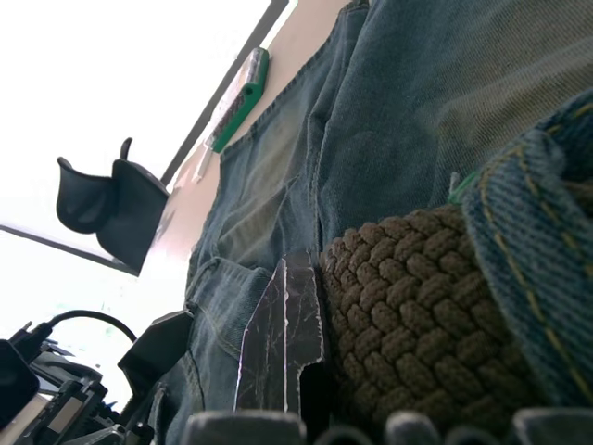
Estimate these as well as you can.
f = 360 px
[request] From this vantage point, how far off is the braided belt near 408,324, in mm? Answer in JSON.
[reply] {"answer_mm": 61}
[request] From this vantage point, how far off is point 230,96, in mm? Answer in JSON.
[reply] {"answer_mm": 594}
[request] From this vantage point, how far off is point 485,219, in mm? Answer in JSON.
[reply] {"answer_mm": 62}
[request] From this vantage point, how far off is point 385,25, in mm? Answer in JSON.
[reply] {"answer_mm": 212}
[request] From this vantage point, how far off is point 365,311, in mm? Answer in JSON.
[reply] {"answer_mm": 64}
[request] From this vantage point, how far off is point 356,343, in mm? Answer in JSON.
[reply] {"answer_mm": 63}
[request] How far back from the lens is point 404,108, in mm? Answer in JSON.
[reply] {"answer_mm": 178}
